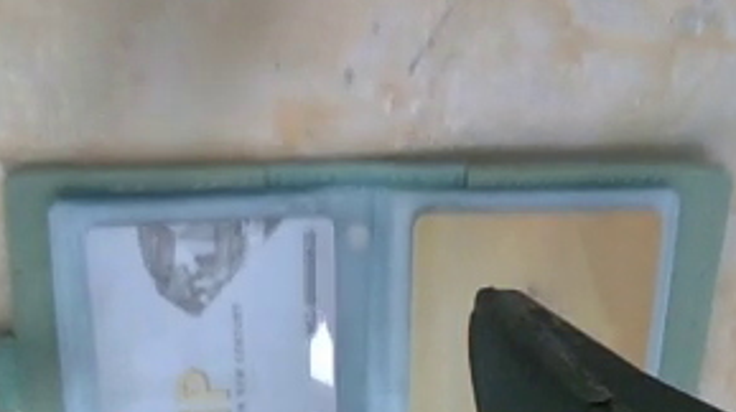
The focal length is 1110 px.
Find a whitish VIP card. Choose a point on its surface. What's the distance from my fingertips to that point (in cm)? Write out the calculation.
Where the fingertips would meet: at (223, 304), depth ≈ 14.9 cm
Whitish VIP card: at (210, 291), depth ≈ 24.3 cm
Forward = object depth - fingertip depth = 24.3 - 14.9 = 9.4 cm
Right of the fingertips ≈ -0.5 cm
Down from the fingertips ≈ 1.0 cm
Distance = √(forward² + right² + down²) = √(9.4² + (-0.5)² + 1.0²) = 9.5 cm
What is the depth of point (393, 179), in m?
0.242
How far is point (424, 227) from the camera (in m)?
0.241
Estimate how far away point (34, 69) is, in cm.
23.5
